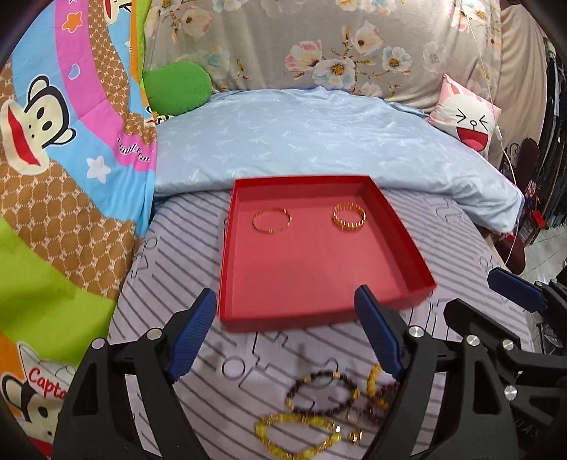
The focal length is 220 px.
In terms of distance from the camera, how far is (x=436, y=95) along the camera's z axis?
808 mm

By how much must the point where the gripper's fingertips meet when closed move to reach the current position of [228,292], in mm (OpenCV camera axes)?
(-62, 36, 106)

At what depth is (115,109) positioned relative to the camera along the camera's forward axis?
366mm

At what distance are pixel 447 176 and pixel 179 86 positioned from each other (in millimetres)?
1015

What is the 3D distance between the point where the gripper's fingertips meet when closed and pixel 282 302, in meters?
0.13

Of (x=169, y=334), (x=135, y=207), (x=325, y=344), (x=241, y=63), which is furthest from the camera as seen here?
(x=241, y=63)

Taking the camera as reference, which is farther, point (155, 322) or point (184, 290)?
point (184, 290)

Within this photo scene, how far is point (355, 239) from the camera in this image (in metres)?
0.32

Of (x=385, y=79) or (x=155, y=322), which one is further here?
(x=385, y=79)

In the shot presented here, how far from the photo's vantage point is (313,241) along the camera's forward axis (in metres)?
0.32

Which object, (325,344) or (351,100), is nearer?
(325,344)

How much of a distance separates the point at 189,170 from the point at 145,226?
0.467 ft

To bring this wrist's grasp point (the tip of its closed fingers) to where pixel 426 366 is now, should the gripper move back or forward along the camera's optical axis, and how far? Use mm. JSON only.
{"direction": "back", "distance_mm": 79}

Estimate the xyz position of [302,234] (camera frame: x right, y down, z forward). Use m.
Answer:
(0.028, 0.007, 0.328)

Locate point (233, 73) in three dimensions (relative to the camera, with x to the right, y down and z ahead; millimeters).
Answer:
(-242, -762, 838)

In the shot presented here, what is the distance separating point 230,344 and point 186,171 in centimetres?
33.1

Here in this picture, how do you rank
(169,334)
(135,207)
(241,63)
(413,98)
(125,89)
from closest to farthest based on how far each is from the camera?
(169,334)
(135,207)
(125,89)
(241,63)
(413,98)

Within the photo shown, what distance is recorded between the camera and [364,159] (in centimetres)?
44.7

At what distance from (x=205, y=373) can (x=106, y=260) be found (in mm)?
237

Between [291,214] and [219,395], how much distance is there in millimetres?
286

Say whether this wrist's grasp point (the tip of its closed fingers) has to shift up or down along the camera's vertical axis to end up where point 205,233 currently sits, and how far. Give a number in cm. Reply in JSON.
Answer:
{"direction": "up", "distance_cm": 2.9}

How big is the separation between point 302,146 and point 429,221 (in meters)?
0.32

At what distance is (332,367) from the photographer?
0.19 metres

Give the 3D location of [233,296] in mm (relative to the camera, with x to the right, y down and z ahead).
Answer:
(-62, 81, 252)

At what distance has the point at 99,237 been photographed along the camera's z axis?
276 mm

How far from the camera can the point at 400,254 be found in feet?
0.91

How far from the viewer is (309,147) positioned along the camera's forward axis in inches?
18.64
